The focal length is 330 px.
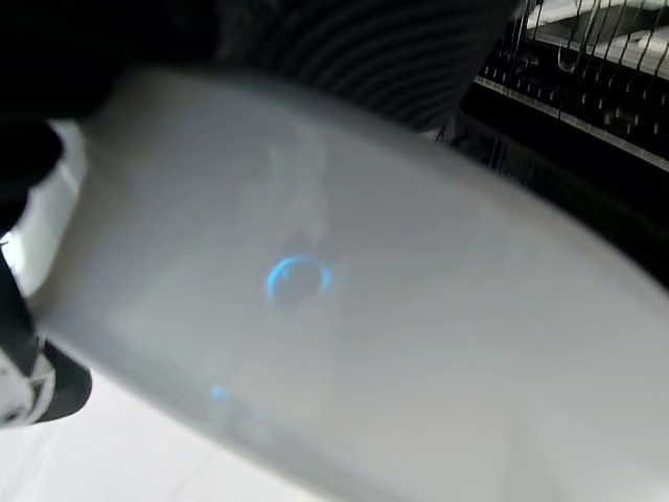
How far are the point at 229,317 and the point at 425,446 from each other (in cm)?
5.7

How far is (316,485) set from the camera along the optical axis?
96 mm

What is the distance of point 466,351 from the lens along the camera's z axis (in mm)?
73

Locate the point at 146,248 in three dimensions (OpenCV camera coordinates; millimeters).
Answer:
(-36, -4, 70)

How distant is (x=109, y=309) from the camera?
7.7 cm

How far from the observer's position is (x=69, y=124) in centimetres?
6.1

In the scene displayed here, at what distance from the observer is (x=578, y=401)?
0.07 meters

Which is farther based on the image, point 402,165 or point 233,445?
point 233,445

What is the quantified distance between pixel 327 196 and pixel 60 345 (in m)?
0.08

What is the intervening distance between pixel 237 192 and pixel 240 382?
0.04 metres

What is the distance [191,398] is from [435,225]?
0.237 ft

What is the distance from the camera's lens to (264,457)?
0.09m

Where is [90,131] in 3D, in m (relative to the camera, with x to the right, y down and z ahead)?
(-0.043, -0.026, 0.063)

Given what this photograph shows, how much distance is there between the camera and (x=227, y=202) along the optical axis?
67 mm

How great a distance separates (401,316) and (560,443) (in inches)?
2.05

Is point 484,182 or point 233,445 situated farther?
point 233,445

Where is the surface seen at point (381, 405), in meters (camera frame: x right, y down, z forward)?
(0.015, 0.033, 0.078)

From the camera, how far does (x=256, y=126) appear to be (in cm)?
6.3

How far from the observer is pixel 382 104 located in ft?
0.22

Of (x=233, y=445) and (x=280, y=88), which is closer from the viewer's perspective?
(x=280, y=88)
